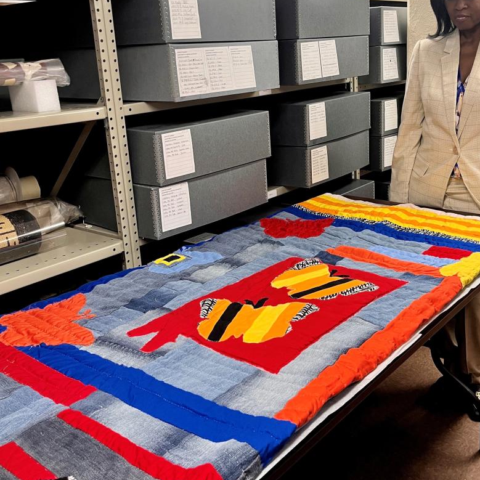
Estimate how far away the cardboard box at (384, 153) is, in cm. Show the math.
Endpoints: (383, 135), (383, 172)
True size ~ 18.3 cm
Size in pixels = 172 - 135 = 37 px
Focal length ~ 580 px
Depth = focal length * true size / size in pixels = 580 * 18.3 / 37 = 286.9 cm
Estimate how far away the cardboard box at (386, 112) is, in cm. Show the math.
Endpoints: (386, 97), (386, 135)
True size ~ 18.6 cm
Size in pixels = 135 - 97 = 38 px
Depth = focal length * true size / size in pixels = 580 * 18.6 / 38 = 283.9 cm
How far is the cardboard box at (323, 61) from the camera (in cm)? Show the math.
Endpoints: (279, 63), (368, 58)
True size ~ 36.4 cm
Size in pixels = sqrt((368 - 279)**2 + (63 - 58)**2) = 89 px
Depth = focal length * true size / size in pixels = 580 * 36.4 / 89 = 237.2 cm
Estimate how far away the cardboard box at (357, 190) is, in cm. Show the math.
Endpoints: (334, 191), (374, 195)
True size ~ 19.1 cm
Size in pixels = sqrt((374 - 334)**2 + (195 - 191)**2) = 40 px
Depth = focal length * true size / size in pixels = 580 * 19.1 / 40 = 276.9 cm
